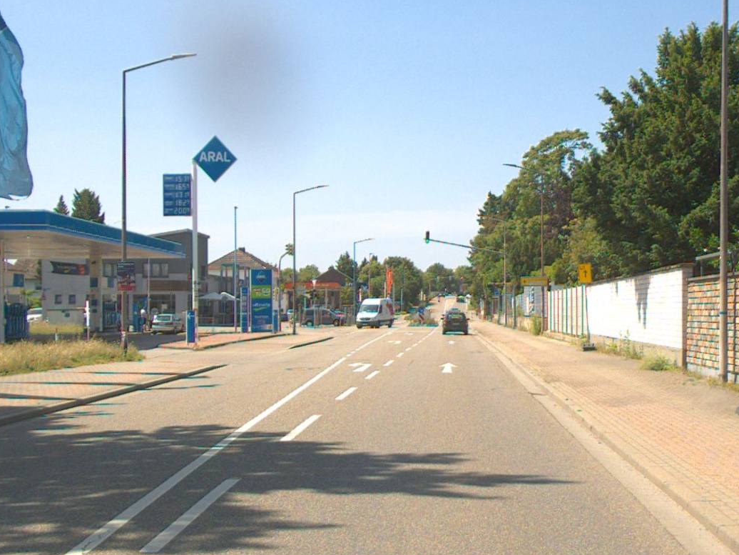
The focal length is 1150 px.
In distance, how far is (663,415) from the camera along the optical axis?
15633 millimetres

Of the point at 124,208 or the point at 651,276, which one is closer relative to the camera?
the point at 651,276

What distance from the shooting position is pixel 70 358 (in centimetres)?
3159

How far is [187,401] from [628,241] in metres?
14.4

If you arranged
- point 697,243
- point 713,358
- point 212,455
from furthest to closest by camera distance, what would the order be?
1. point 697,243
2. point 713,358
3. point 212,455

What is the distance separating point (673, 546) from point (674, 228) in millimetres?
21451

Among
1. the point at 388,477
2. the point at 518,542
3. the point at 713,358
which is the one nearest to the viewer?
the point at 518,542

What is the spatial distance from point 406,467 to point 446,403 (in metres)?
8.03

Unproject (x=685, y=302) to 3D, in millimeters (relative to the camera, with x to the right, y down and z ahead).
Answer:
(7105, 530, 25508)

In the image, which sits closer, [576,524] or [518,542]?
[518,542]

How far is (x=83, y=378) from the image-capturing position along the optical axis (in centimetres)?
2704

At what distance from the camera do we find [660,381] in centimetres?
2239

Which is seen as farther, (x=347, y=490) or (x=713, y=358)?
(x=713, y=358)

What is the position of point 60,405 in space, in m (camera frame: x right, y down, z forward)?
(-5.05, 2.00, 19.25)

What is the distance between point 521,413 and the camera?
679 inches

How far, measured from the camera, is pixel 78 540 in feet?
25.4

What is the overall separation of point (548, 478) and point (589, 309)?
33.1 metres

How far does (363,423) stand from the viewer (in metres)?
15.3

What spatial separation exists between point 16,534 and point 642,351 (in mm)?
24674

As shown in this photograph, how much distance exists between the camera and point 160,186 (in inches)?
2137

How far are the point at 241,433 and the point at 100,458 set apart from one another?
2.37 metres

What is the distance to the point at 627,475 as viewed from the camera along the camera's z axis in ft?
35.0

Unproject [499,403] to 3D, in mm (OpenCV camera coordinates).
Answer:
(2187, 2018, 19251)
